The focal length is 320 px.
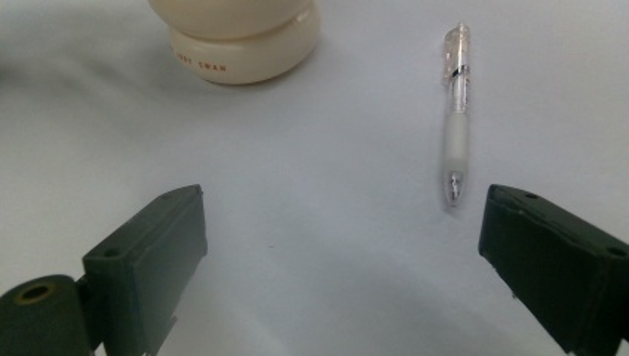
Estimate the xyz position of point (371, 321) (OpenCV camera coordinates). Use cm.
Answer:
(2.2, 5.5, 12.4)

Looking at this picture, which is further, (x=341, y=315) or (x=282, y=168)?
(x=282, y=168)

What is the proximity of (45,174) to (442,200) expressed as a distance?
21.3cm

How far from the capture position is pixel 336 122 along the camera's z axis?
18.5cm

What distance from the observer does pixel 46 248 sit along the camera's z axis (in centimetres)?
15.1

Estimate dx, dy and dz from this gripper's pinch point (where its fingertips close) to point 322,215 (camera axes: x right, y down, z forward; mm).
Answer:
(-5, 11, 39)

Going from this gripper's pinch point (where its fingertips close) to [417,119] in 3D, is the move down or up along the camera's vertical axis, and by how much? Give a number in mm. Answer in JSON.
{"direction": "up", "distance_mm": 39}

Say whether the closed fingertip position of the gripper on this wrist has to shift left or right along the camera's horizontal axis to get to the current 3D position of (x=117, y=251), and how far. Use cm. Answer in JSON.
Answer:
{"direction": "left", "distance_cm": 4.7}

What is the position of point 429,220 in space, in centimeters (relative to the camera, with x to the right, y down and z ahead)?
(5.2, 1.9, 14.6)

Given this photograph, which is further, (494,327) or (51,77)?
(51,77)

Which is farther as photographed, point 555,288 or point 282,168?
point 282,168

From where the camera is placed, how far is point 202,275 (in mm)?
139

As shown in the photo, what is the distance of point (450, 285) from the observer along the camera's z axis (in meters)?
0.129

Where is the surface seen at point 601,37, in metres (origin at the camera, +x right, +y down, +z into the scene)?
(0.189, -0.092, 0.211)

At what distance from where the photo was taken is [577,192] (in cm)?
14.9

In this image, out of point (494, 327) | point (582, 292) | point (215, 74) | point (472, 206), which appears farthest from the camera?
point (215, 74)

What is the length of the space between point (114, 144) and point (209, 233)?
0.296ft

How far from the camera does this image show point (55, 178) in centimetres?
17.6

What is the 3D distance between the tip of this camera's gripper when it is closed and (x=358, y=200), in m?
0.044

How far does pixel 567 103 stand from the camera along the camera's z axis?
0.181 meters

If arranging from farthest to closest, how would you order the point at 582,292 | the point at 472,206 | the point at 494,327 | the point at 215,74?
the point at 215,74, the point at 472,206, the point at 494,327, the point at 582,292

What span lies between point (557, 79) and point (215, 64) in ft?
0.669

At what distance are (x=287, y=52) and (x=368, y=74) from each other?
54mm

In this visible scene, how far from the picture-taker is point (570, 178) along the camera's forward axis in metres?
0.153

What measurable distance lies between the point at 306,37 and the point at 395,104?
0.230 ft

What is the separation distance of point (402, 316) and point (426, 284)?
17mm

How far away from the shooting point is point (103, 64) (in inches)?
9.36
